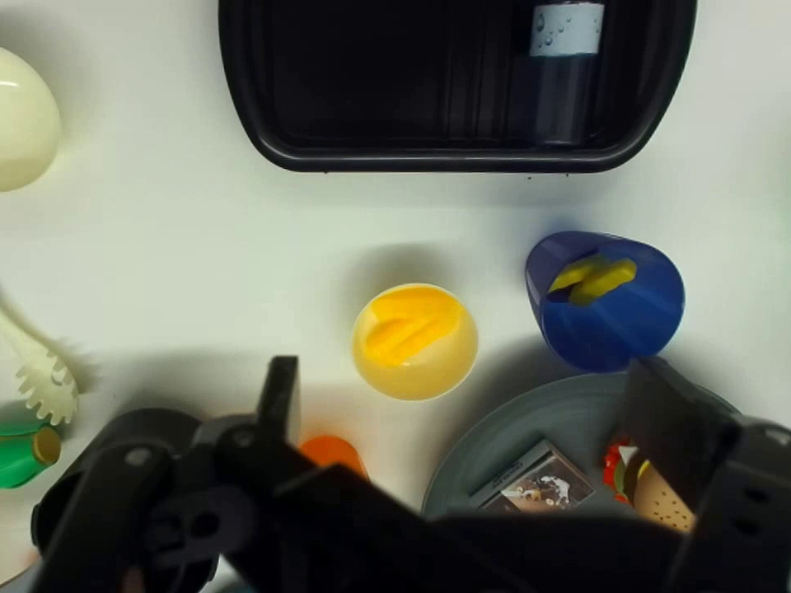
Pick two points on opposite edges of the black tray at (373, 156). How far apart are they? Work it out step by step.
Real span ≈ 25.1 cm
Edge pixels: (227, 86), (677, 86)
Apparent span = 677 - 227 = 450 px
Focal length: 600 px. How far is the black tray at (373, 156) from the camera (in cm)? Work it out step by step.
Distance = focal length * real span / apparent span = 600 * 25.1 / 450 = 33.5 cm
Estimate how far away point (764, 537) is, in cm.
8.2
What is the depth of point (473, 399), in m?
0.44
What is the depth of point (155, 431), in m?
0.40
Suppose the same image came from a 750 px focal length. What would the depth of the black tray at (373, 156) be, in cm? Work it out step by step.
Distance = focal length * real span / apparent span = 750 * 25.1 / 450 = 41.8 cm
